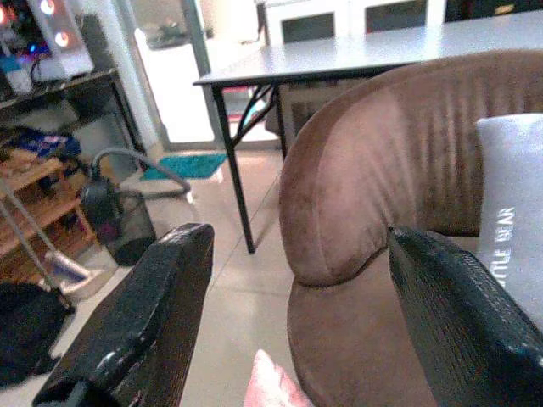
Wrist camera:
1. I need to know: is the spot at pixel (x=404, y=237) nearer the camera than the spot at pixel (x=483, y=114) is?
yes
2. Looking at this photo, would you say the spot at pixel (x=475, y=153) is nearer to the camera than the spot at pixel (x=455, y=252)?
no
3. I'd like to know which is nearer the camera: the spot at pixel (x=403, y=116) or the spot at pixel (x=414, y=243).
the spot at pixel (x=414, y=243)
